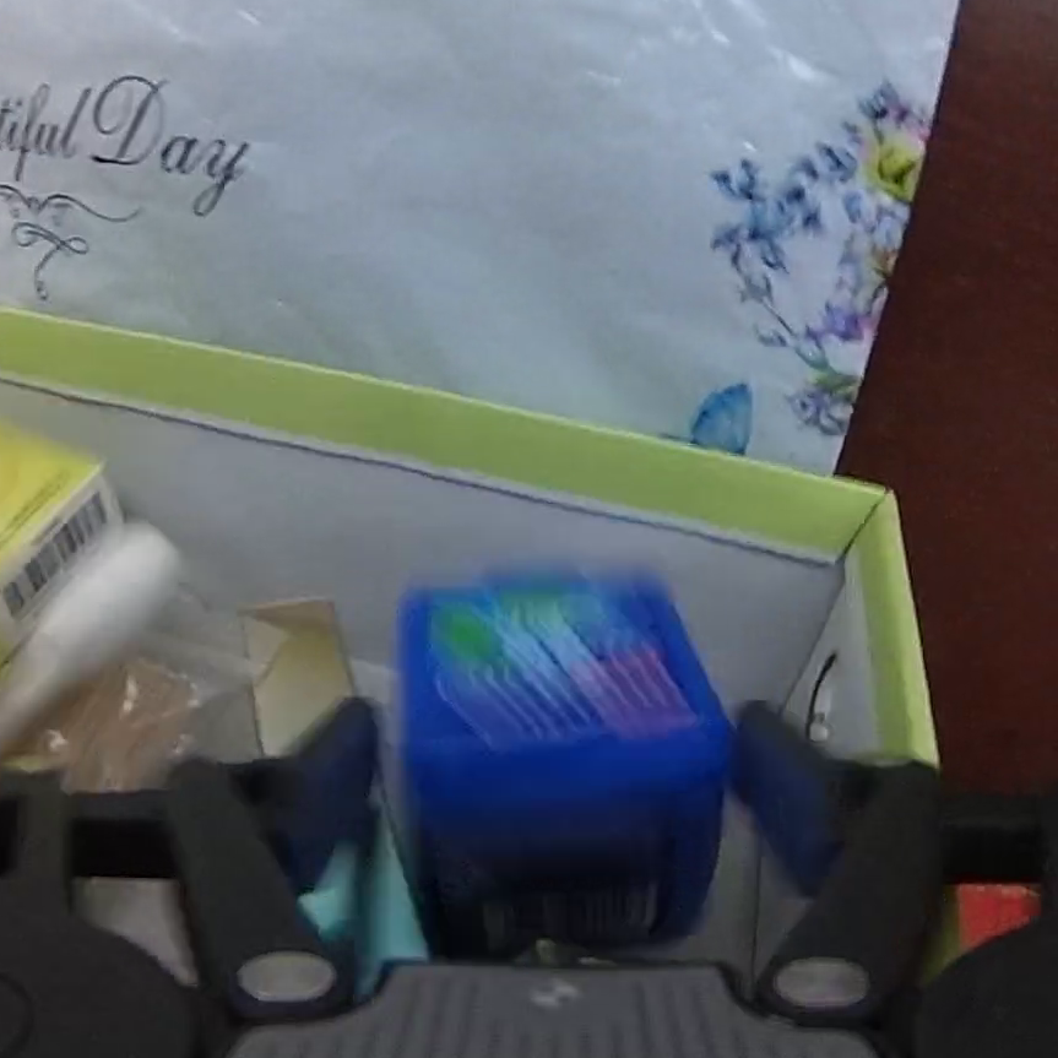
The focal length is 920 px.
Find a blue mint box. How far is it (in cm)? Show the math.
Position in the image: (587, 842)
Opposite edges: (403, 771), (729, 754)
Apparent span = √((729 − 403)² + (771 − 754)²) = 326 px
Physical span ≈ 4.5 cm
Depth = focal length × physical span ÷ apparent span = 920 × 4.5 ÷ 326 = 12.7 cm
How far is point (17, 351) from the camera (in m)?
0.202
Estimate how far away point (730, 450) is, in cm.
20.7
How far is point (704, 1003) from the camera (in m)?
0.055
